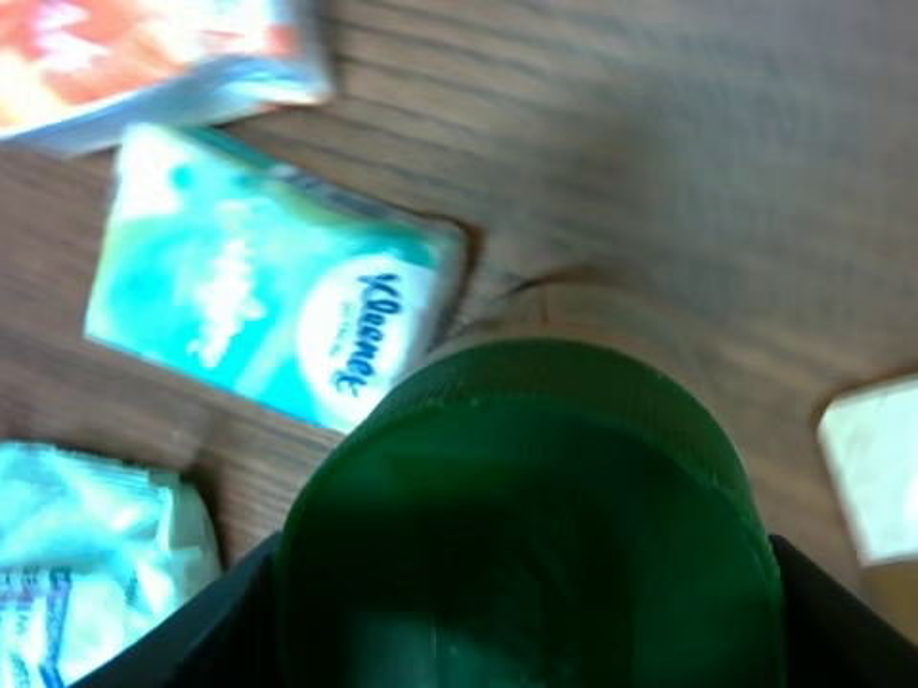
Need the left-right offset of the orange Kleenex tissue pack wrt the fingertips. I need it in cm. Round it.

10 left

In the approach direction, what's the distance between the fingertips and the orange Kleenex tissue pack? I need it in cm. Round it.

6

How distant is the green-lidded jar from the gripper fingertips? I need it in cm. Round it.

4

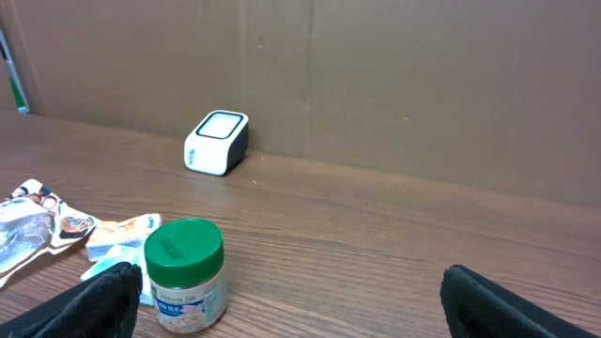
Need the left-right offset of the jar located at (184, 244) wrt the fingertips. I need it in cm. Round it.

10 left

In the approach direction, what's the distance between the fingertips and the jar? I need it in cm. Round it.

14

